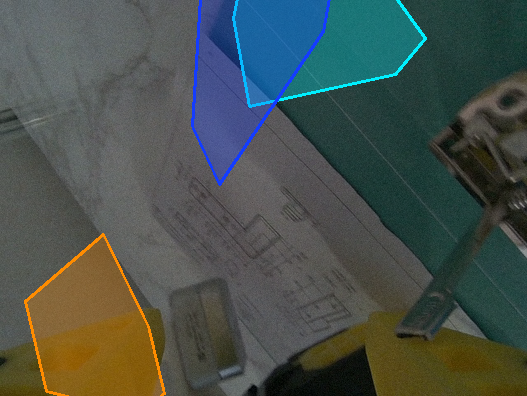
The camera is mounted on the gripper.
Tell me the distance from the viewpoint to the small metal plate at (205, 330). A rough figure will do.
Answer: 6 inches
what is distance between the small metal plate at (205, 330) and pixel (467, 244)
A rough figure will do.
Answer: 4 inches
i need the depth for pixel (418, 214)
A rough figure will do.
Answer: 5 inches
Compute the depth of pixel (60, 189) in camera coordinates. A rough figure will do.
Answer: 23 inches
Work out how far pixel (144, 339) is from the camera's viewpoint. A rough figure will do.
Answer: 3 inches
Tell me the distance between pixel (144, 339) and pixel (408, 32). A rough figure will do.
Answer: 5 inches
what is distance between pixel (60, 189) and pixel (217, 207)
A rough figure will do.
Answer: 19 inches
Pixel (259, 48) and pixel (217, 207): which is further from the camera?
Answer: pixel (217, 207)
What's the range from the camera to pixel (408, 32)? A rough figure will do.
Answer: 4 inches
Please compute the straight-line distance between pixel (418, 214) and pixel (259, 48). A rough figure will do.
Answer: 4 inches
